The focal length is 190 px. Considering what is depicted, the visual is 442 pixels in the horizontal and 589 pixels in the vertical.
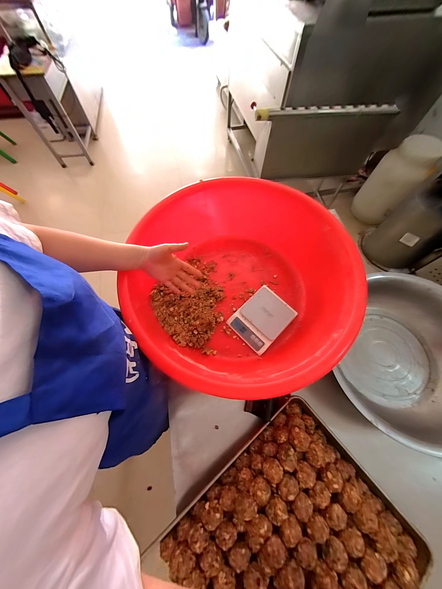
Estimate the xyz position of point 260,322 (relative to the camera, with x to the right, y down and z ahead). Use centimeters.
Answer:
(12.5, 8.9, 61.2)

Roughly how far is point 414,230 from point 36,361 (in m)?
2.253

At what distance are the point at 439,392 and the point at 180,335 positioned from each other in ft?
2.568

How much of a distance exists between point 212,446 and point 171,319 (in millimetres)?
353

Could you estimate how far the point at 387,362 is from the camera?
24.13 inches

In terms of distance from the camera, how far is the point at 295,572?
368 mm

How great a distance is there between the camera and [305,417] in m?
0.526

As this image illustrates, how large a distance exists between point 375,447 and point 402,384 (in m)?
0.200

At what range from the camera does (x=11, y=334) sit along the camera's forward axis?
17.0 centimetres

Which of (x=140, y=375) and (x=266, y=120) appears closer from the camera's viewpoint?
(x=140, y=375)

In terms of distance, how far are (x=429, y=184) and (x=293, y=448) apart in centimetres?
243.7

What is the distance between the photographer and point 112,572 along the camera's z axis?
207 millimetres

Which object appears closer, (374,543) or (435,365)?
(374,543)

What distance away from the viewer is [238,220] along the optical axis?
0.725 meters

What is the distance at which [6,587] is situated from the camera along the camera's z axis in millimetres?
118

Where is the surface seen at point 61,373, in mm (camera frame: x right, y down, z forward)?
(-150, 74, 182)

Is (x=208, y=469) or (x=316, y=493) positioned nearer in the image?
(x=316, y=493)

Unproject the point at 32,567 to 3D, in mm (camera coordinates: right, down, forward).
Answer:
(-128, 186, 131)

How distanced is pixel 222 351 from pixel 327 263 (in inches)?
17.17

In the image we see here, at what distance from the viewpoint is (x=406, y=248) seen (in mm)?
1657

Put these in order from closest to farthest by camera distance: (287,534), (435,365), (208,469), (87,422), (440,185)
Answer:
1. (87,422)
2. (287,534)
3. (208,469)
4. (435,365)
5. (440,185)

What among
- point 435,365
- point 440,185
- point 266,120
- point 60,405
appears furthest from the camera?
point 440,185

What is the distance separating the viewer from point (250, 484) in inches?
16.86
